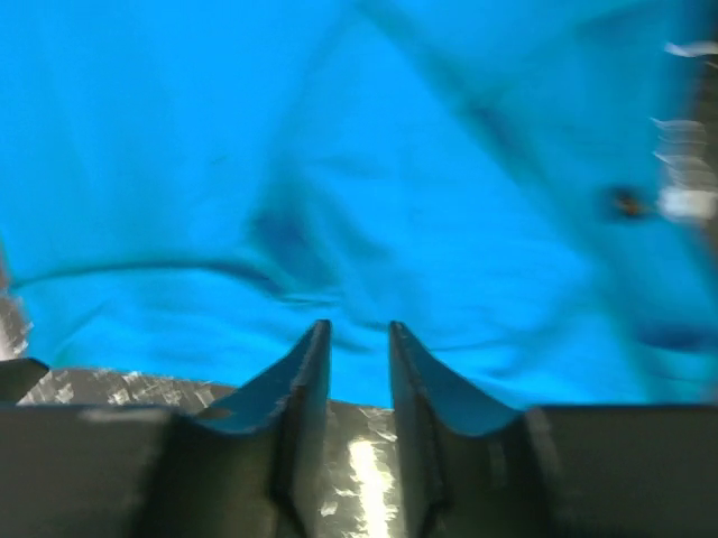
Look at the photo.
sensor-to-point (174, 391) distance: 41.1cm
closer to viewer point (447, 231) vs point (68, 123): point (447, 231)
point (148, 480) depth value: 3.3cm
distance between point (447, 231) and point (164, 252): 24.0cm
camera-to-point (134, 178) distance: 34.4cm
point (164, 252) range from camera: 35.3cm
